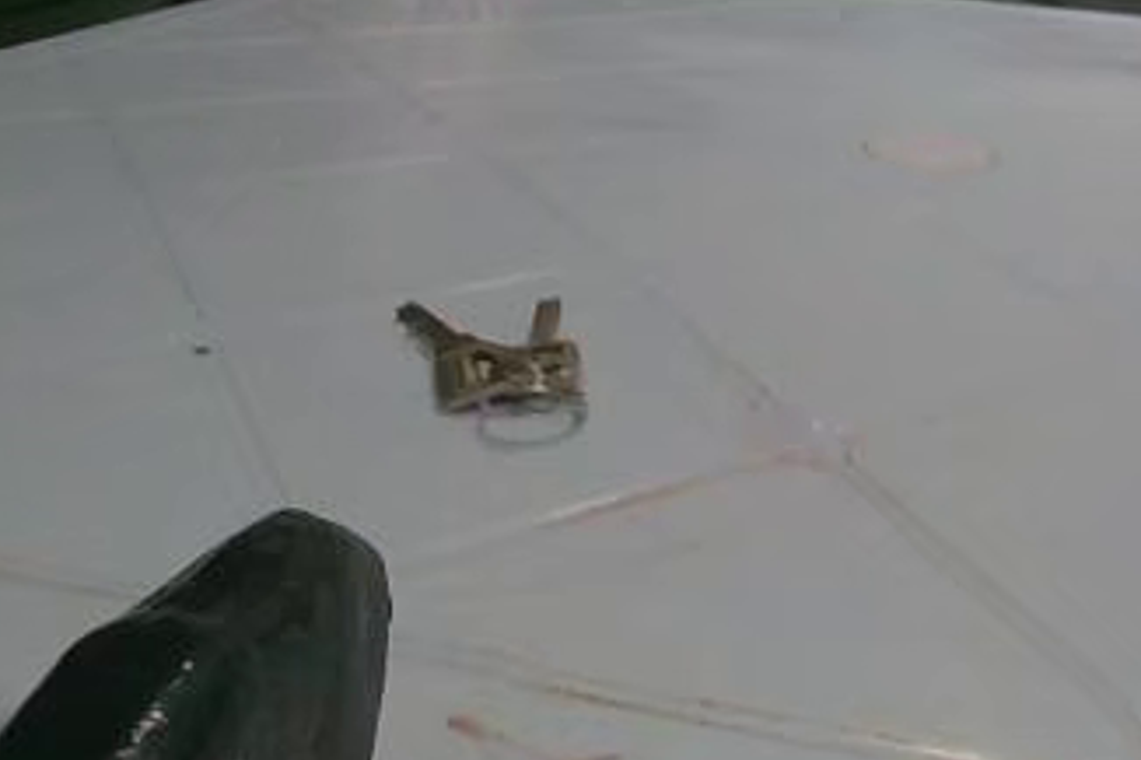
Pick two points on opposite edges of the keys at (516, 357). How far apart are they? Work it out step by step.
True size: about 3.2 cm
Edges: (428, 357), (579, 357)
Size in pixels = 579 - 428 = 151 px
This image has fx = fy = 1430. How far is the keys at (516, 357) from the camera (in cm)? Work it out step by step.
Depth = focal length * true size / size in pixels = 1430 * 3.2 / 151 = 30.3 cm
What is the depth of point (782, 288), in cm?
36.8
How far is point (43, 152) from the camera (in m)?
0.446
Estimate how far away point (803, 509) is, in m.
0.265
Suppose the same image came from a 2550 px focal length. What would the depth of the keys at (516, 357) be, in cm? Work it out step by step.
Depth = focal length * true size / size in pixels = 2550 * 3.2 / 151 = 54.0 cm
